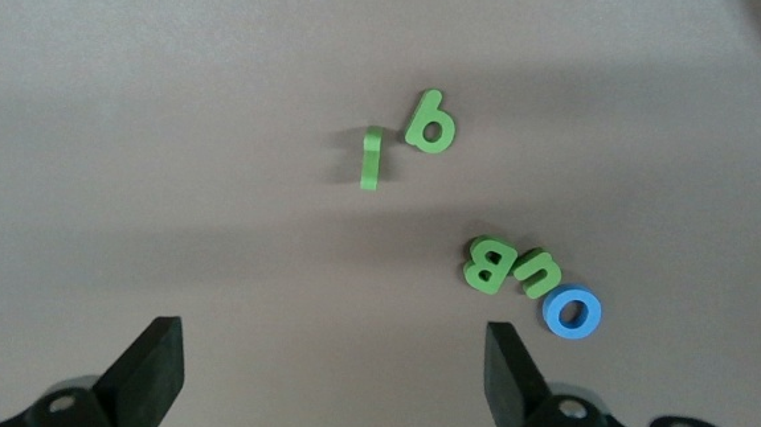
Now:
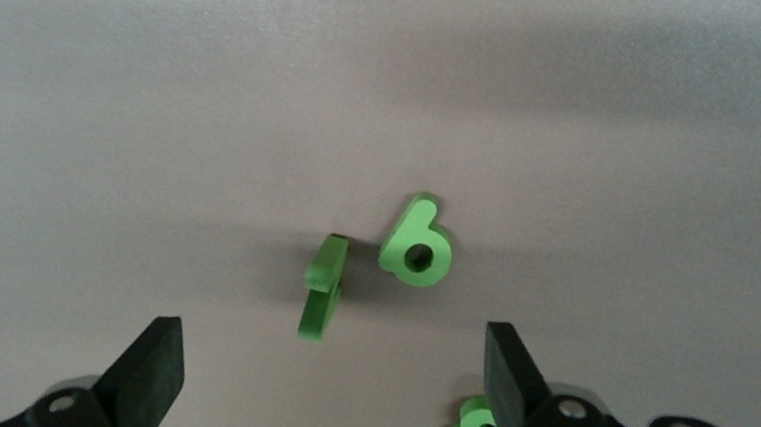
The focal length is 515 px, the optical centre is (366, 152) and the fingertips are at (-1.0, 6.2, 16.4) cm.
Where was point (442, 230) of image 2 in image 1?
[446, 112]
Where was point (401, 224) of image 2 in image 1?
[419, 108]
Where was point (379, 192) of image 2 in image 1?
[399, 92]
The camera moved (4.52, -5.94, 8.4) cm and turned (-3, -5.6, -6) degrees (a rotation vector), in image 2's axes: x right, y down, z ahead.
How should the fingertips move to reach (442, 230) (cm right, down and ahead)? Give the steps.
In image 1: (446, 112)
Lens distortion: small
With the camera's turn undone = (446, 112) rotated by (3, 5.6, 6) degrees = (504, 95)
Shift in y = 95 − 230 = -135 px
Pixels from centre = 95 − 152 = -57 px
Depth = (focal length × move down − pixels from centre × move ahead) / shift = (515 × (-5.94) − (-57) × 8.4) / (-135) = (-3059.1 − (-478.8)) / (-135) = -2580.3 / (-135) = 19.1 cm
Right of the camera = (x − centre x) × depth / focal length = (442 − 366) × 19.1 / 515 = 2.8 cm
Down from the camera = (y − centre y) × depth / focal length = (230 − 152) × 19.1 / 515 = 2.9 cm
Offset = (right, down, depth) − fingertips = (2.8, 2.9, 19.1) − (-1.0, 6.2, 16.4) = (3.8, -3.3, 2.7) cm
Between the fingers? no
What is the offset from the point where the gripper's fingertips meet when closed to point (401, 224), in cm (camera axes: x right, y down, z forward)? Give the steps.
In image 1: (419, 108)
Lens distortion: small
With the camera's turn undone = (419, 108) rotated by (3, 5.6, 6) degrees = (477, 88)
Shift in y = 88 − 224 = -136 px
Pixels from centre = 88 − 152 = -64 px
Depth = (focal length × move down − pixels from centre × move ahead) / shift = (515 × (-5.94) − (-64) × 8.4) / (-136) = (-3059.1 − (-537.6)) / (-136) = -2521.5 / (-136) = 18.5 cm
Right of the camera = (x − centre x) × depth / focal length = (401 − 366) × 18.5 / 515 = 1.3 cm
Down from the camera = (y − centre y) × depth / focal length = (224 − 152) × 18.5 / 515 = 2.6 cm
Offset = (right, down, depth) − fingertips = (1.3, 2.6, 18.5) − (-1.0, 6.2, 16.4) = (2.3, -3.6, 2.1) cm
Between the fingers? no
